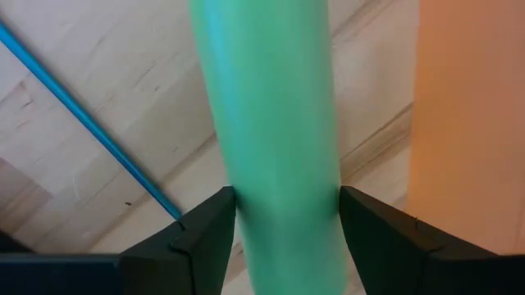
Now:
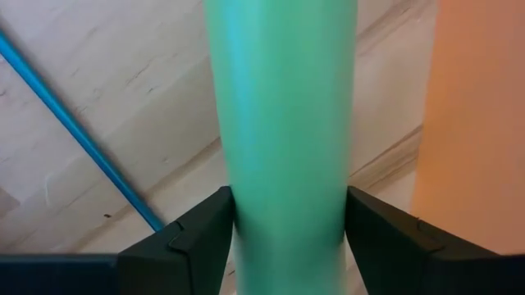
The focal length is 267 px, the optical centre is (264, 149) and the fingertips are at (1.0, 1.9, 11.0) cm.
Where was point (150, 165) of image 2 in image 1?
[162, 156]
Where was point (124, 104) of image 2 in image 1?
[134, 103]
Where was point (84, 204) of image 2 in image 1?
[107, 194]
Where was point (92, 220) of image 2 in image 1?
[114, 209]
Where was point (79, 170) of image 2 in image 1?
[100, 164]
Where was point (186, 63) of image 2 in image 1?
[184, 63]
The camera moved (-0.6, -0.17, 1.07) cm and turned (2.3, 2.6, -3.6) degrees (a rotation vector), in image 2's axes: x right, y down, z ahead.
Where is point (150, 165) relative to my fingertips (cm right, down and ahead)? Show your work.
Same point in image 1: (162, 156)
Lens distortion: small
Corrected for the turn = (162, 156) rotated by (-2.3, -2.6, 3.6) degrees = (147, 160)
Shift in y = 160 - 165 = -5 px, too small to triangulate
Depth ≈ 11.7 cm
Right of the camera = (x - centre x) × depth / focal length = (150 - 264) × 11.7 / 267 = -5.0 cm
Down from the camera = (y - centre y) × depth / focal length = (165 - 149) × 11.7 / 267 = 0.7 cm
Offset = (right, down, depth) - fingertips = (-5.0, 0.7, 11.7) - (1.0, 1.9, 11.0) = (-6.0, -1.2, 0.7) cm
Between the fingers? no
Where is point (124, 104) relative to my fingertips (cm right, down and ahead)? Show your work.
Same point in image 1: (134, 103)
Lens distortion: small
Corrected for the turn = (134, 103) rotated by (-2.3, -2.6, 3.6) degrees = (123, 104)
Shift in x = 123 - 124 = -1 px, too small to triangulate
Depth ≈ 10.9 cm
Right of the camera = (x - centre x) × depth / focal length = (124 - 264) × 10.9 / 267 = -5.7 cm
Down from the camera = (y - centre y) × depth / focal length = (104 - 149) × 10.9 / 267 = -1.8 cm
Offset = (right, down, depth) - fingertips = (-5.7, -1.8, 10.9) - (1.0, 1.9, 11.0) = (-6.7, -3.7, -0.1) cm
Between the fingers? no
